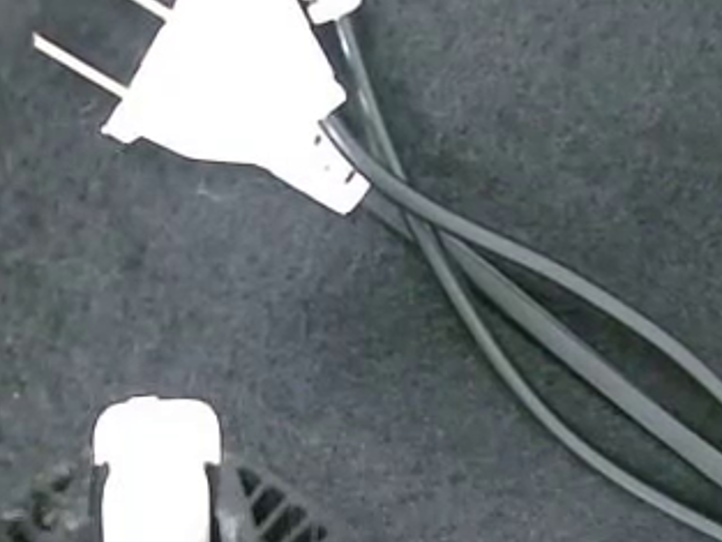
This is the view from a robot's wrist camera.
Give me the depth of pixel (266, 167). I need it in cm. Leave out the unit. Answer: 15.8
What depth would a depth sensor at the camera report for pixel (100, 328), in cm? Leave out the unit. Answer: 16.4
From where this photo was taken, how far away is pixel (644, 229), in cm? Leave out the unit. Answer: 17.3
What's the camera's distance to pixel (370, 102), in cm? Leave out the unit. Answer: 15.6
